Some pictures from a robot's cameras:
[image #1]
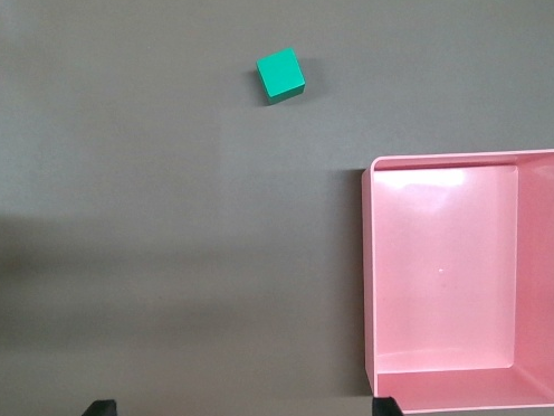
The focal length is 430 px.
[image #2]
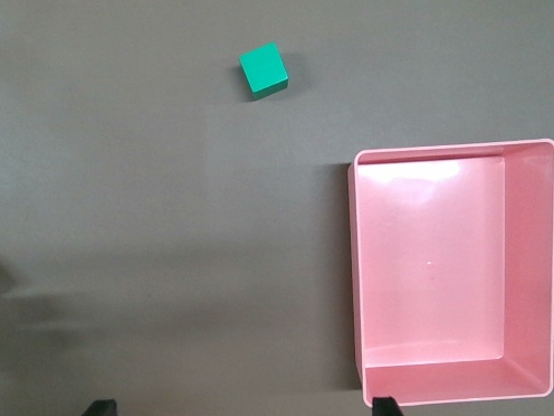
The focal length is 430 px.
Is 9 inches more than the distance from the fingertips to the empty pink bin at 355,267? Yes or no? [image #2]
no

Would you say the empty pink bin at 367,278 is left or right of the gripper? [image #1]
Right, that's it.

